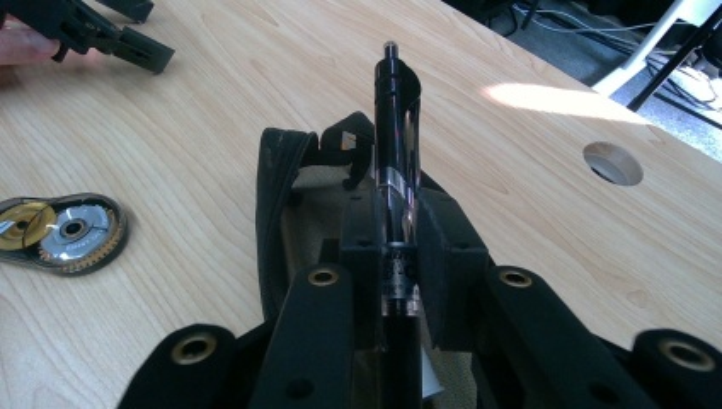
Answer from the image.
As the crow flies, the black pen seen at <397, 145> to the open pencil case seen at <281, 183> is 60 mm.
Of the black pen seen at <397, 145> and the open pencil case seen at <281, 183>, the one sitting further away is the open pencil case.
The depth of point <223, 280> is 213 mm.
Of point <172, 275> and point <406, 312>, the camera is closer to point <406, 312>.
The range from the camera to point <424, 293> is 90 mm.
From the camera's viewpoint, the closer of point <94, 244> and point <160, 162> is point <94, 244>.
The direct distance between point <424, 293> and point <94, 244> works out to 198 mm.
